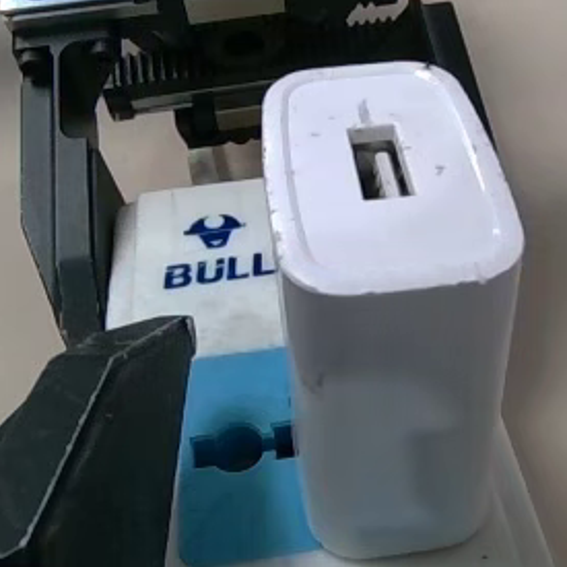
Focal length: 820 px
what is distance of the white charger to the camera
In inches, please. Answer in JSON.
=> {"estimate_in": 3.3}
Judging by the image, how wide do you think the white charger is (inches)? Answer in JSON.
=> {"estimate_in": 1.0}
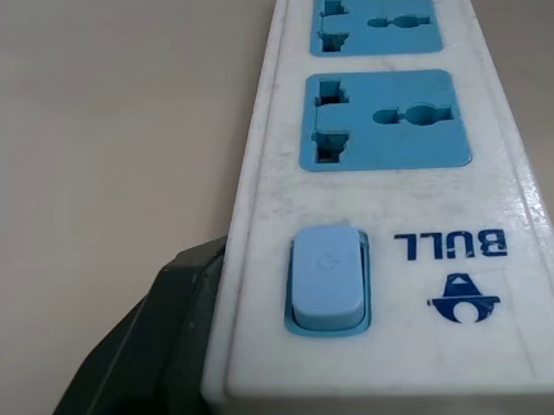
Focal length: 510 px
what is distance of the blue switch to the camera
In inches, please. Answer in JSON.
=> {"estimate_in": 2.9}
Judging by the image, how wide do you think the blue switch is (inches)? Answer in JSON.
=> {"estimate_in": 0.4}
